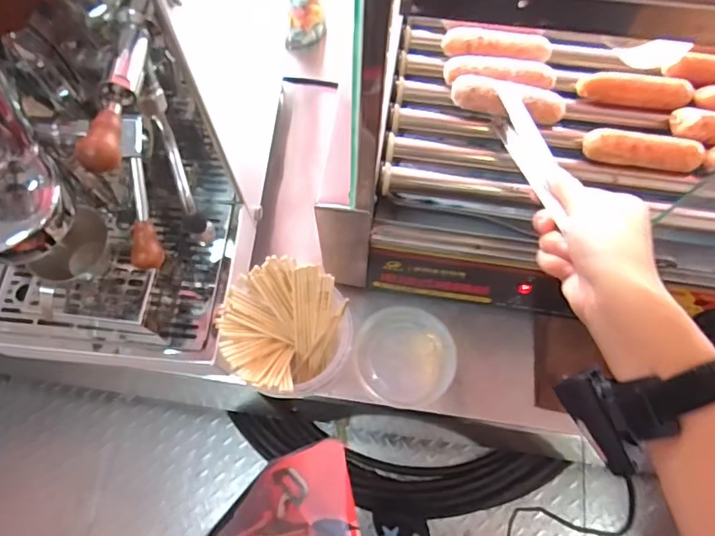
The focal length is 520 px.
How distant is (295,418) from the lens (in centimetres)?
128.7

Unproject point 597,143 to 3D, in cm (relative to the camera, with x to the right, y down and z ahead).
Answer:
(22.5, -11.7, 49.7)

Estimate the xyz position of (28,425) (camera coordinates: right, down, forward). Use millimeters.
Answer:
(-864, 413, 1316)

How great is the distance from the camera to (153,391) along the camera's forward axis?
1341mm

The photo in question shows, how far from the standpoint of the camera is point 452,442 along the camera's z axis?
1307 millimetres

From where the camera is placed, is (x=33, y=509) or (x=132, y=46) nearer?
(x=132, y=46)

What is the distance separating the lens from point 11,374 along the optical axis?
52.77 inches

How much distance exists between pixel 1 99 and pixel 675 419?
0.473 metres

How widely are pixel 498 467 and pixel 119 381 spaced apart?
0.995m

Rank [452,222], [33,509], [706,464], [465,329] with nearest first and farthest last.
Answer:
[706,464]
[452,222]
[465,329]
[33,509]

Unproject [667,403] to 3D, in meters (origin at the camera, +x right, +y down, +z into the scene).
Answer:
(0.176, 0.077, 0.304)

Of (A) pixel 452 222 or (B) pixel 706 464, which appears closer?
(B) pixel 706 464

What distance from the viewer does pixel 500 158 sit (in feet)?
1.771

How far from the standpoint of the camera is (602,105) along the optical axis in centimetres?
53.9

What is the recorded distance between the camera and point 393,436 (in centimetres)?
131.1

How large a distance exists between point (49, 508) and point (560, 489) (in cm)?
125.2

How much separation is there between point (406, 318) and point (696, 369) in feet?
1.163

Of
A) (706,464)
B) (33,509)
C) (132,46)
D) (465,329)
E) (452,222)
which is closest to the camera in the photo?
(706,464)

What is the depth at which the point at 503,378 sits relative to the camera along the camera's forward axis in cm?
63.1

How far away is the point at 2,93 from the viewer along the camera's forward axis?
34.7cm

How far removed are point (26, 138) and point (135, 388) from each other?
1.123m

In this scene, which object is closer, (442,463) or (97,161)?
(97,161)

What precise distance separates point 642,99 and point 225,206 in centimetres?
43.9
